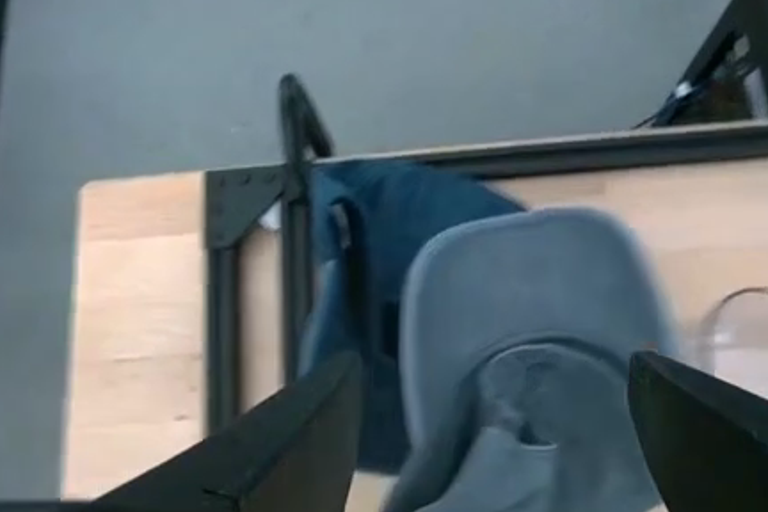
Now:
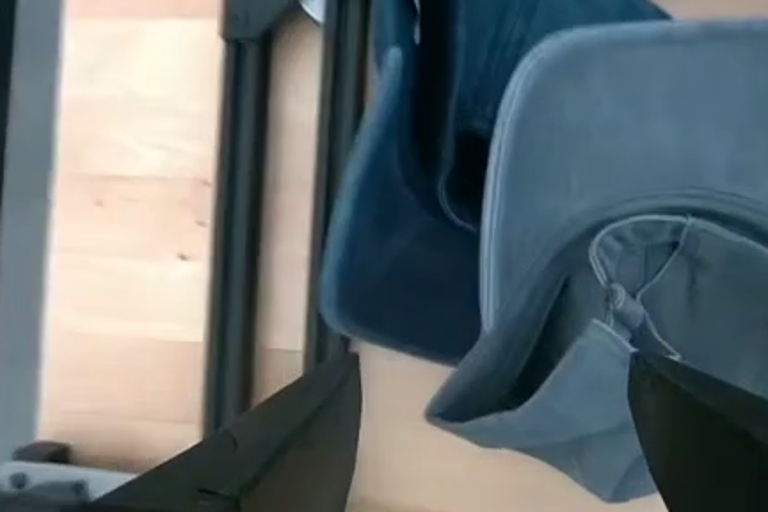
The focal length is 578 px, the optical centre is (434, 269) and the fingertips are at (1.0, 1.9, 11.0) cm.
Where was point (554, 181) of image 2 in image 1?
[453, 330]
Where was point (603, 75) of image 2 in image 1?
[477, 255]
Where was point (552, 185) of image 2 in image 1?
[452, 333]
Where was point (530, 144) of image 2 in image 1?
[433, 307]
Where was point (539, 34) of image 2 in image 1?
[428, 232]
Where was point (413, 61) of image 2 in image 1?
[343, 261]
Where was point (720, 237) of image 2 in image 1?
[569, 356]
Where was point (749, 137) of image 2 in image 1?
[575, 287]
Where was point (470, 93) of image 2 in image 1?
[385, 276]
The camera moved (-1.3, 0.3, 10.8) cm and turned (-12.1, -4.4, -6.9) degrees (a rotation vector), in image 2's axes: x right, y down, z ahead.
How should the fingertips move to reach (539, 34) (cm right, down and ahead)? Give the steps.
In image 1: (428, 232)
Lens distortion: small
Without the rotation = (428, 232) rotated by (12.1, 4.4, 6.9) degrees = (485, 108)
Shift in y = 108 - 34 = 74 px
Pixels from centre = 108 - 269 = -161 px
Depth = (focal length * move down - pixels from centre * move ahead) / shift = (578 * 0.3 - (-161) * 10.8) / 74 = (173.4 - (-1738.8)) / 74 = 1912.2 / 74 = 25.8 cm
Right of the camera = (x - centre x) * depth / focal length = (539 - 434) * 25.8 / 578 = 4.7 cm
Down from the camera = (y - centre y) * depth / focal length = (34 - 269) * 25.8 / 578 = -10.5 cm
From the fingertips = (right, down, depth) - fingertips = (4.7, -10.5, 25.8) - (1.0, 1.9, 11.0) = (3.7, -12.4, 14.8) cm
Is that point where the fingertips would close? no
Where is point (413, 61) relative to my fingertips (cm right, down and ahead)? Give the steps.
In image 1: (343, 261)
Lens distortion: small
Without the rotation = (343, 261) rotated by (12.1, 4.4, 6.9) degrees = (395, 129)
Shift in y = 129 - 61 = 68 px
Pixels from centre = 129 - 269 = -140 px
Depth = (focal length * move down - pixels from centre * move ahead) / shift = (578 * 0.3 - (-140) * 10.8) / 68 = (173.4 - (-1512)) / 68 = 1685.4 / 68 = 24.8 cm
Right of the camera = (x - centre x) * depth / focal length = (413 - 434) * 24.8 / 578 = -0.9 cm
Down from the camera = (y - centre y) * depth / focal length = (61 - 269) * 24.8 / 578 = -8.9 cm
From the fingertips = (right, down, depth) - fingertips = (-0.9, -8.9, 24.8) - (1.0, 1.9, 11.0) = (-1.9, -10.8, 13.8) cm
Is that point where the fingertips would close? no
